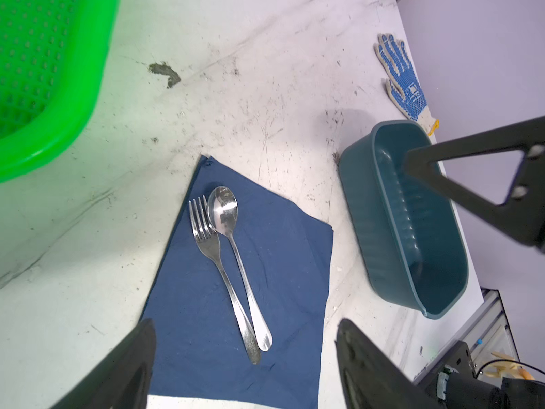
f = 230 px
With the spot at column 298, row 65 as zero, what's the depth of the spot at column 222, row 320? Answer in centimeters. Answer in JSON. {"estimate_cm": -12.9}
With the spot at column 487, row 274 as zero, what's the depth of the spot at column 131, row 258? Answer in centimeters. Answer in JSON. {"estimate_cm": -40.5}
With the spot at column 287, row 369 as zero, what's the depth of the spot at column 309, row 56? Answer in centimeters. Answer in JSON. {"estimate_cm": 11.8}
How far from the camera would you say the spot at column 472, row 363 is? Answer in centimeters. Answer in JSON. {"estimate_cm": 45.4}
